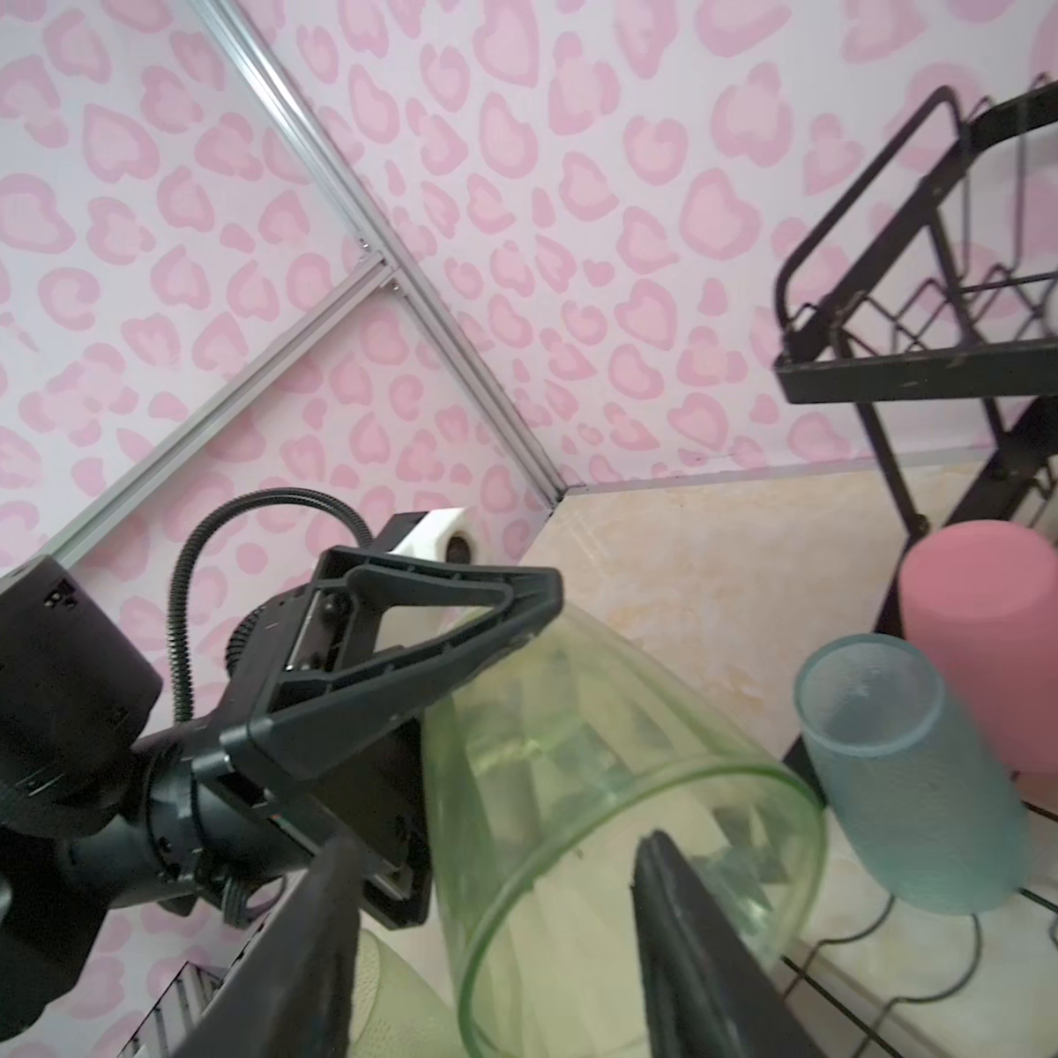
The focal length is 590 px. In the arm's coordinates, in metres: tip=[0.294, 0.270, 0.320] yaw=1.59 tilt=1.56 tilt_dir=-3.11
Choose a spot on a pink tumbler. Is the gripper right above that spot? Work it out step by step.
Pink tumbler: at (997, 611)
Where the gripper would land: (522, 906)
Offset right in the picture ≈ 0.144 m
Offset up in the picture ≈ 0.151 m
Picture right, in the arm's axes = (cos(yaw), sin(yaw)) = (cos(1.59), sin(1.59)) = (-0.019, 1.000)
Picture up, in the arm's axes = (-sin(yaw), cos(yaw)) = (-1.000, -0.019)
Move = offset right · picture right + offset up · picture up = 0.144 · (-0.019, 1.000) + 0.151 · (-1.000, -0.019) = (-0.154, 0.141) m
New position = tip + move = (0.294, 0.270) + (-0.154, 0.141) = (0.140, 0.411) m
Length of the move = √((-0.154)² + 0.141²) = 0.209 m
Lined up (within 0.02 m)? 0.209 ≥ 0.02, so no
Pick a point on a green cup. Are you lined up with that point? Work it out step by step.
Green cup: at (597, 762)
Where the gripper would land: (522, 906)
Offset right in the picture ≈ 0.017 m
Offset up in the picture ≈ 0.020 m
Picture right, in the arm's axes = (cos(yaw), sin(yaw)) = (cos(1.59), sin(1.59)) = (-0.019, 1.000)
Picture up, in the arm's axes = (-sin(yaw), cos(yaw)) = (-1.000, -0.019)
Move = offset right · picture right + offset up · picture up = 0.017 · (-0.019, 1.000) + 0.020 · (-1.000, -0.019) = (-0.020, 0.017) m
New position = tip + move = (0.294, 0.270) + (-0.020, 0.017) = (0.274, 0.287) m
Length of the move = √((-0.020)² + 0.017²) = 0.026 m
Lined up (within 0.02 m)? 0.026 ≥ 0.02, so no
